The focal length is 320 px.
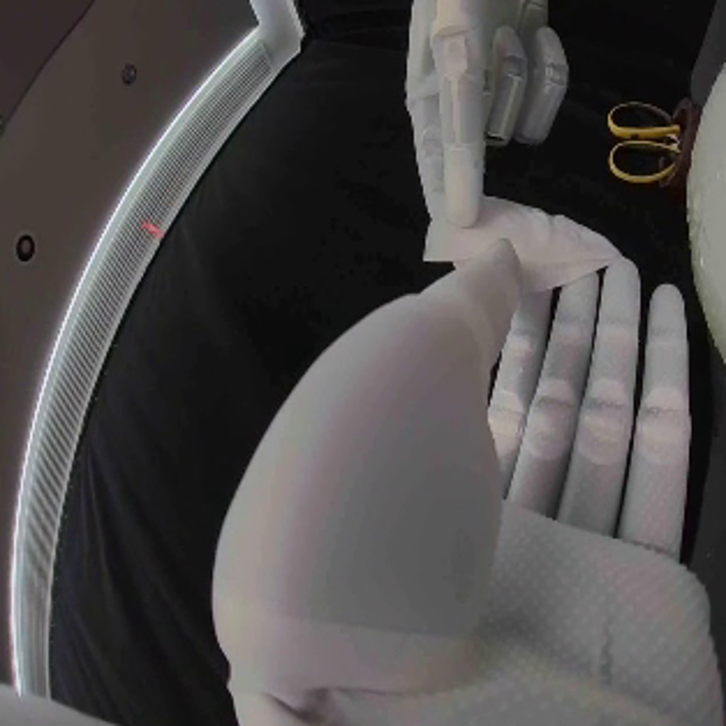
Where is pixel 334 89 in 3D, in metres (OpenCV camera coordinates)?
(-0.146, -0.809, 1.014)

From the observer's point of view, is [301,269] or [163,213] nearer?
[301,269]

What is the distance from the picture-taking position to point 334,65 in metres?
1.064

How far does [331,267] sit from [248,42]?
101.3 centimetres

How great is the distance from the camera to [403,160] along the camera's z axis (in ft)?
2.644

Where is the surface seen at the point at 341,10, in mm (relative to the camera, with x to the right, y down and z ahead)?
(-166, -1186, 1027)

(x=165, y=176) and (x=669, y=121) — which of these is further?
(x=165, y=176)

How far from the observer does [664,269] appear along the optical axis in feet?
1.576

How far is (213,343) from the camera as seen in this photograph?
34.58 inches

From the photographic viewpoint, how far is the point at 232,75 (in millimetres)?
1071

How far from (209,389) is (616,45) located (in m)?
1.489

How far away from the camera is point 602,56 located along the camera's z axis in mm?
614

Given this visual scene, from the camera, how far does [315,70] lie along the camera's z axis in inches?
43.19

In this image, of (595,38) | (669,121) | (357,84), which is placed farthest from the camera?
(357,84)

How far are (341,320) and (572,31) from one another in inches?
41.77

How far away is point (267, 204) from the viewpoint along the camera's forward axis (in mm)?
952

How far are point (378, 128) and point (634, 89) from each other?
855 millimetres

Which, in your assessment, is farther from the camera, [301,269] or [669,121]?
[301,269]

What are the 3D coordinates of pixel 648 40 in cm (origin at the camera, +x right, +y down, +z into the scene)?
(80.4, -79.9, 47.0)

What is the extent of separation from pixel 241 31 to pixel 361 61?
0.547 meters

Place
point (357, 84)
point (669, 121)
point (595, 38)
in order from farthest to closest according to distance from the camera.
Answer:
point (357, 84) > point (595, 38) > point (669, 121)

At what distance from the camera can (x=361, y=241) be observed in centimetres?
77.9

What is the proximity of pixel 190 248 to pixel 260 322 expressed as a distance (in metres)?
0.475
